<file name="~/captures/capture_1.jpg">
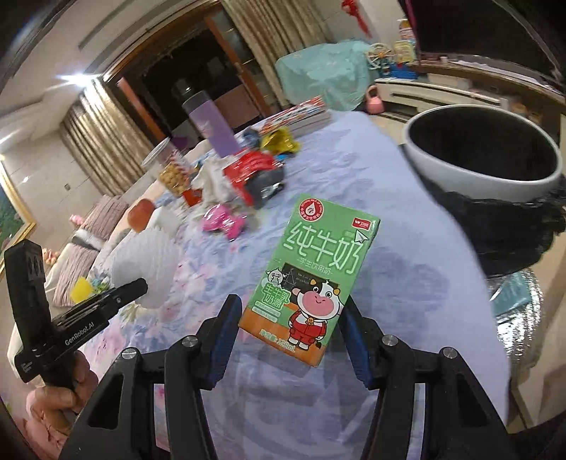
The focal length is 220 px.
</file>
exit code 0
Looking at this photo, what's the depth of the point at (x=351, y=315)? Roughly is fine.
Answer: 0.09 m
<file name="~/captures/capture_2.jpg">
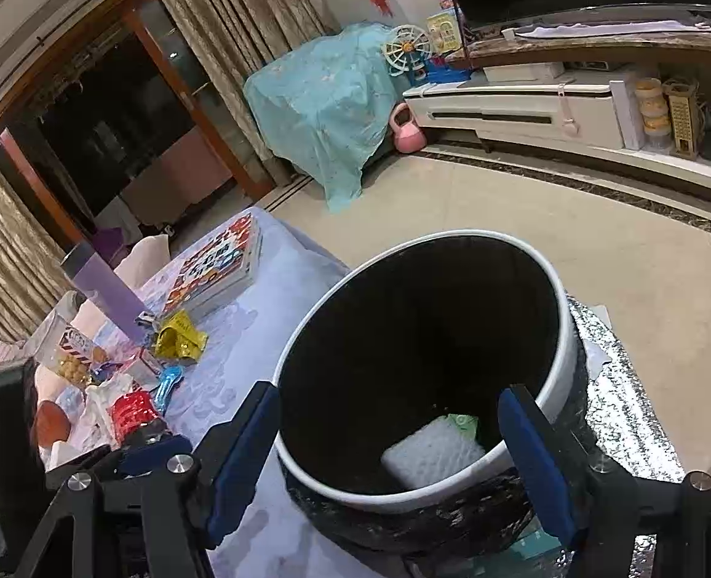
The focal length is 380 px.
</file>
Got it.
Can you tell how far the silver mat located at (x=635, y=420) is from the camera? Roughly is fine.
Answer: 0.33 m
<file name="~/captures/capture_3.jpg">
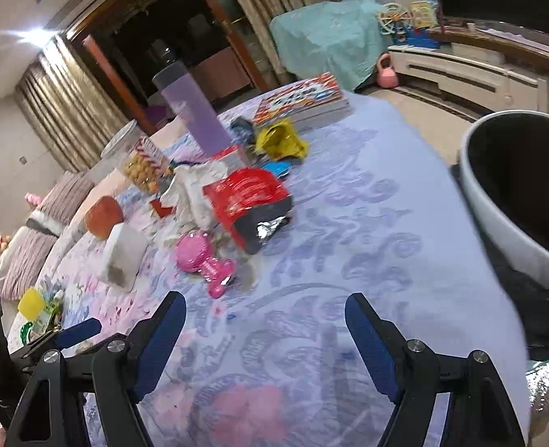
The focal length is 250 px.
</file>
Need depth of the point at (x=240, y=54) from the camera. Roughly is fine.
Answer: 2.17 m
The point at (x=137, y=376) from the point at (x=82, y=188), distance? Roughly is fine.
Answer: 2.67 m
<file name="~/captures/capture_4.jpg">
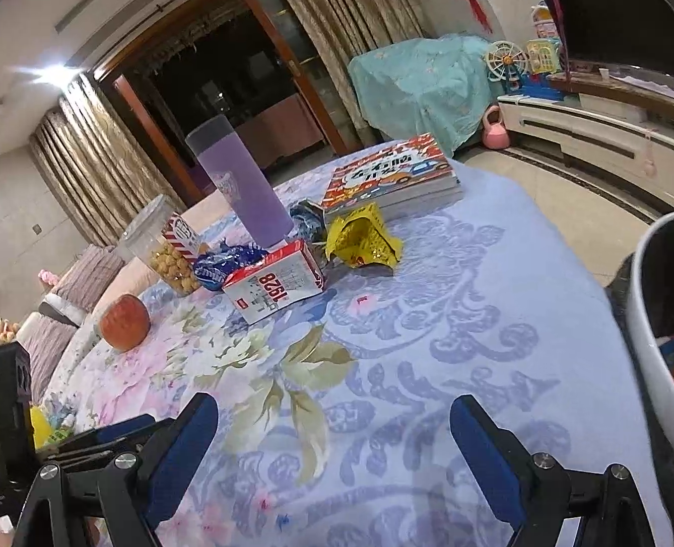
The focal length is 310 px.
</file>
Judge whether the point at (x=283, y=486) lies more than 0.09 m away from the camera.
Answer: Yes
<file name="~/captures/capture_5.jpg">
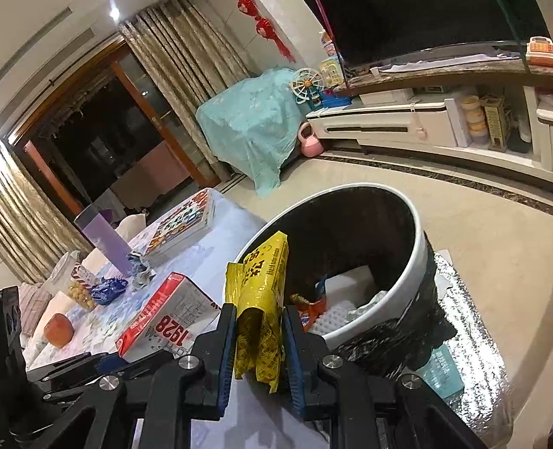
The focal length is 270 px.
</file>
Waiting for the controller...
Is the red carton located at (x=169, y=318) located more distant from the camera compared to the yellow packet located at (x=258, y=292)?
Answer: Yes
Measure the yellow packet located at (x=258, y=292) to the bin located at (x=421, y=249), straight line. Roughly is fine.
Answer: 0.12 m
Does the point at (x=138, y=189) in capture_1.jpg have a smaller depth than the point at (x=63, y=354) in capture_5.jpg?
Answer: No
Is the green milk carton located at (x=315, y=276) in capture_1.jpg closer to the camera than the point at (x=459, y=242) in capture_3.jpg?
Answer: Yes
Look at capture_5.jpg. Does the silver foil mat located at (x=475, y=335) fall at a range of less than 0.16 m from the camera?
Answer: No
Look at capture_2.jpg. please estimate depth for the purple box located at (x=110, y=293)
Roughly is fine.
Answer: 0.50 m
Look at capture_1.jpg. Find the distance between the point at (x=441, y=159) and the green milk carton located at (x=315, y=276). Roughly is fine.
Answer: 0.28 m
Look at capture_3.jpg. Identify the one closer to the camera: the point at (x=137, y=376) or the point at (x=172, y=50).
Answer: The point at (x=137, y=376)
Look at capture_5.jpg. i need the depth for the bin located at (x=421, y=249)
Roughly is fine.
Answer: 0.17 m
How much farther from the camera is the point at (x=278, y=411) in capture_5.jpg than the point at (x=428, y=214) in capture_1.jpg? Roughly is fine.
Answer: 0.03 m
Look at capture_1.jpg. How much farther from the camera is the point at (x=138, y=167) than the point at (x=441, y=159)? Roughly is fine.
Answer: 1.90 m
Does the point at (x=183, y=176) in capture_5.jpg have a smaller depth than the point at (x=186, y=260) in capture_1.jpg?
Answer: No
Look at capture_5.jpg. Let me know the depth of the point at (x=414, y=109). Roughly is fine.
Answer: 0.96 m
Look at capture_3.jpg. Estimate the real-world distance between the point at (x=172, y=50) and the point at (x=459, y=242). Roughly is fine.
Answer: 3.70 m
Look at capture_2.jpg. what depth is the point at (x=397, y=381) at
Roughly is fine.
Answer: 0.32 m
